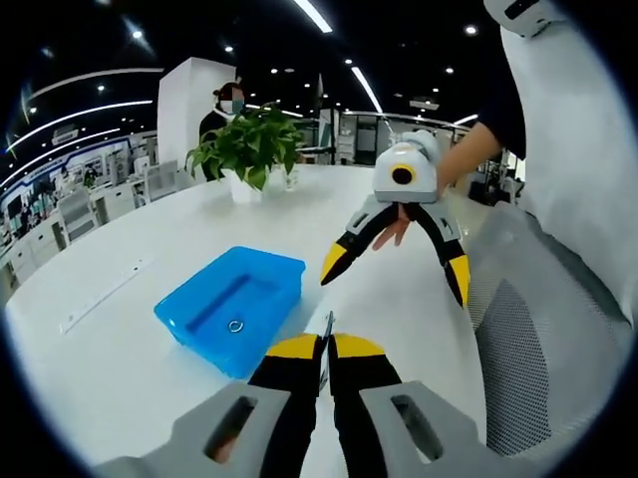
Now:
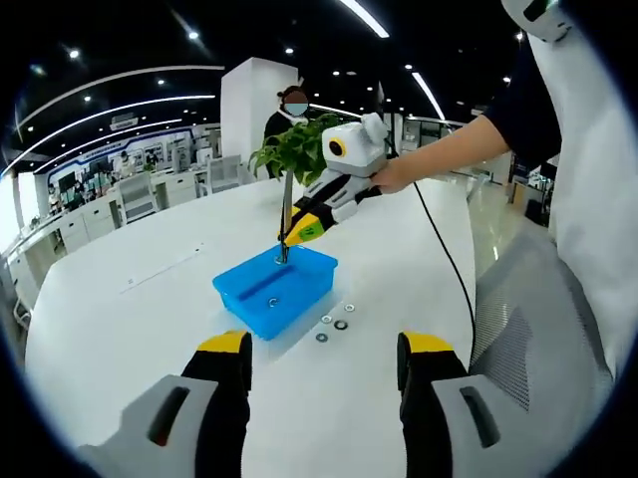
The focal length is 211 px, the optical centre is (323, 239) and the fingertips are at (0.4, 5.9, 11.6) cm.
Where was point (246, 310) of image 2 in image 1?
[202, 342]
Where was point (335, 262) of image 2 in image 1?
[301, 264]
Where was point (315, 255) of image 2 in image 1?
[274, 258]
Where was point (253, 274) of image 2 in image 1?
[203, 292]
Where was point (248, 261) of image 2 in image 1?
[195, 276]
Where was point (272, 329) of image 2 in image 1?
[242, 362]
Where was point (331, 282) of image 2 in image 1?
[299, 288]
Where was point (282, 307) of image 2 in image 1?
[248, 330]
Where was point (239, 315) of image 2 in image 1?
[196, 349]
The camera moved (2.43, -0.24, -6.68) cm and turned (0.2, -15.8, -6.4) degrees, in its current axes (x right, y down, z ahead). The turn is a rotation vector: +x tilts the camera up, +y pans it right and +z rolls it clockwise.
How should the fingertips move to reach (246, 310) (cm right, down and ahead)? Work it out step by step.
Same point in image 1: (202, 342)
Lens distortion: too large to triangulate
Estimated depth ≈ 22.9 cm
Right of the camera ≈ -9.1 cm
Down from the camera ≈ 8.4 cm
Offset = (right, down, depth) − fingertips = (-9.1, 8.4, 22.9) − (0.4, 5.9, 11.6) = (-9.5, 2.5, 11.3) cm
Would the fingertips close on that exact spot? no
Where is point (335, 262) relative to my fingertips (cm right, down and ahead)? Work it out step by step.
Same point in image 1: (301, 264)
Lens distortion: small
With the camera's turn undone = (301, 264) rotated by (-0.2, 15.8, 6.4) degrees = (357, 266)
Disparity in x = 357 − 335 = 22 px
Pixels from centre = 357 − 323 = 34 px
Depth = (focal length × move right − pixels from centre × move ahead) / disparity = (211 × 2.43 − 34 × (-6.68)) / 22 = (512.73 − (-227.12)) / 22 = 739.85 / 22 = 33.6 cm
Right of the camera = (x − centre x) × depth / focal length = (335 − 323) × 33.6 / 211 = 1.9 cm
Down from the camera = (y − centre y) × depth / focal length = (262 − 239) × 33.6 / 211 = 3.7 cm
Offset = (right, down, depth) − fingertips = (1.9, 3.7, 33.6) − (0.4, 5.9, 11.6) = (1.5, -2.2, 22.0) cm
Would the fingertips close on that exact spot? no
